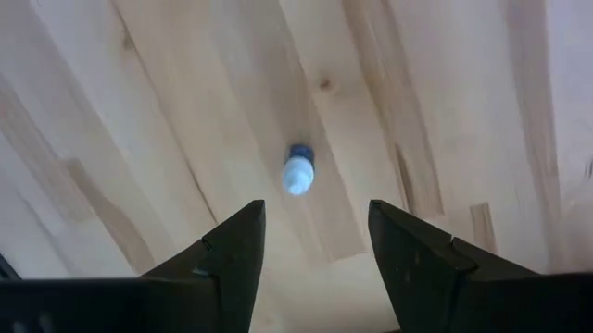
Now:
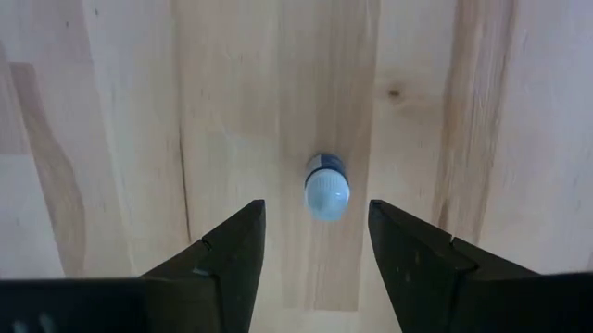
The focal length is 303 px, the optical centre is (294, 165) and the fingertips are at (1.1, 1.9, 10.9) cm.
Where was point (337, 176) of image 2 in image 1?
[303, 160]
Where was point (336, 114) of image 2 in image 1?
[290, 113]
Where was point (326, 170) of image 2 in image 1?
[294, 157]
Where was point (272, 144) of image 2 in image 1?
[252, 146]
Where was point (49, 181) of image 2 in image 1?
[113, 228]
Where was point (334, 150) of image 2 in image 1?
[299, 138]
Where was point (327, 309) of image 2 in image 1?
[342, 257]
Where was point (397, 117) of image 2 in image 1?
[335, 101]
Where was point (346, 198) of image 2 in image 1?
[314, 173]
